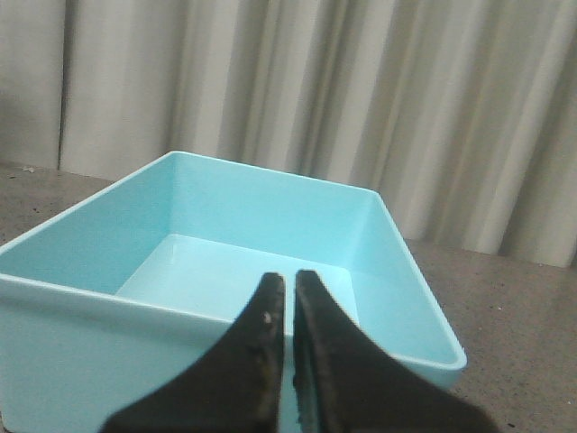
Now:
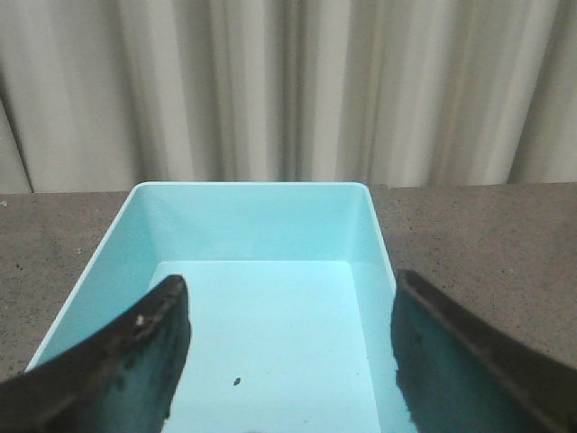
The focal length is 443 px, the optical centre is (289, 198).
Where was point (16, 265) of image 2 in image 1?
[34, 209]
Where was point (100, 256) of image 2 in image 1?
[137, 178]
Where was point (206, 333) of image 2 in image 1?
[208, 288]
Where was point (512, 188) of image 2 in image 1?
[501, 260]
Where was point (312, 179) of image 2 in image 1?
hidden
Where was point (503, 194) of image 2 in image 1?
[493, 261]
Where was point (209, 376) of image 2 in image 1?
[207, 316]
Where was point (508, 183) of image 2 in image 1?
[498, 255]
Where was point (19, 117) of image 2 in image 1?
[72, 96]
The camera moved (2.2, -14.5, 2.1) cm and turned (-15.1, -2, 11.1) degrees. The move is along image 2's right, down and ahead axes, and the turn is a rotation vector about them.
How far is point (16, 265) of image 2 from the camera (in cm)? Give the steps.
In image 1: (34, 209)
Lens distortion: small
With the camera's turn undone = (34, 209) rotated by (15.1, 2, -11.1) degrees = (46, 140)
Parallax in y = 140 - 265 = -125 px
Pixels from centre = 140 - 198 = -58 px
Depth = (focal length * move down - pixels from centre * move ahead) / parallax = (443 * (-14.5) - (-58) * 2.1) / (-125) = (-6423.5 - (-121.8)) / (-125) = -6301.7 / (-125) = 50.4 cm
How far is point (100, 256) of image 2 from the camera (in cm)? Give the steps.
In image 1: (137, 178)
Lens distortion: small
With the camera's turn undone = (137, 178) rotated by (15.1, 2, -11.1) degrees = (136, 88)
Parallax in y = 88 - 256 = -168 px
Pixels from centre = 88 - 198 = -110 px
Depth = (focal length * move down - pixels from centre * move ahead) / parallax = (443 * (-14.5) - (-110) * 2.1) / (-168) = (-6423.5 - (-231)) / (-168) = -6192.5 / (-168) = 36.9 cm
